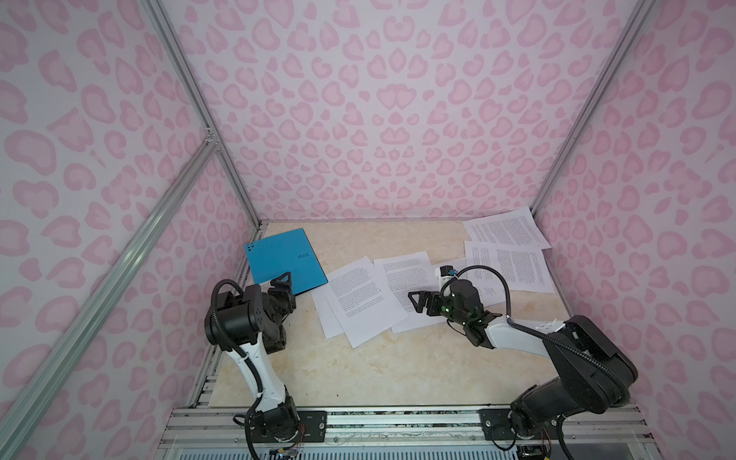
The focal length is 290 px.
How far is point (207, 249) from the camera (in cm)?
94.8
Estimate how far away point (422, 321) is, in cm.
92.7
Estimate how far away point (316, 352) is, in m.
0.881
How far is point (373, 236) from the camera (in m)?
1.186
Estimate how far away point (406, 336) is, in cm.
90.8
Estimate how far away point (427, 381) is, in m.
0.821
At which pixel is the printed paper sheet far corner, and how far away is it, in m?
(487, 229), 1.206 m
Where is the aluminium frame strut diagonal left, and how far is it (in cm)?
(184, 181), 78.7 cm
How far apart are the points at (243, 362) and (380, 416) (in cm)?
41.7
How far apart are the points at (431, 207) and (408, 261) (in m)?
0.279
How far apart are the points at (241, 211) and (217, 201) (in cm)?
16.9
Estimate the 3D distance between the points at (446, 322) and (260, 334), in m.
0.491
